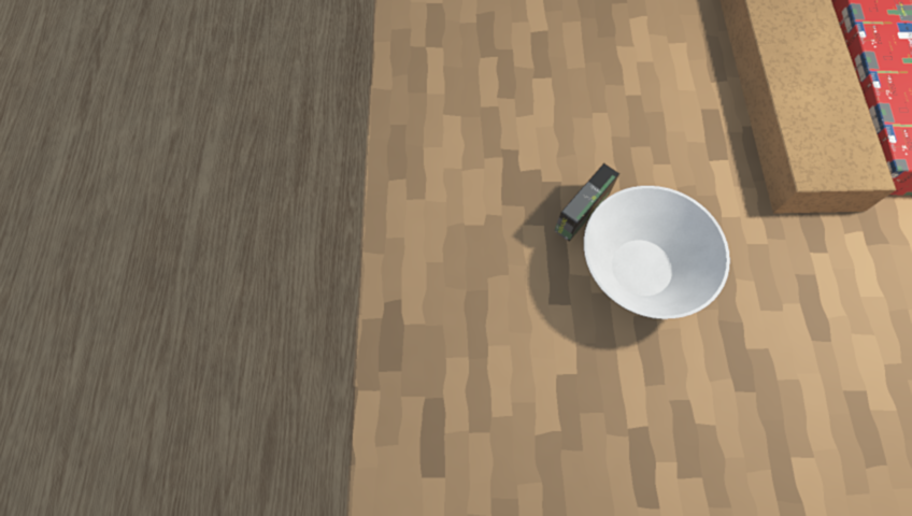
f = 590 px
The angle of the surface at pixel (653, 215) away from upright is 37°.
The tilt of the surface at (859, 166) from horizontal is 0°.
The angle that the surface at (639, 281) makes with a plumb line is 90°.
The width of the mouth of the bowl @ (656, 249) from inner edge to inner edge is 4 inches.
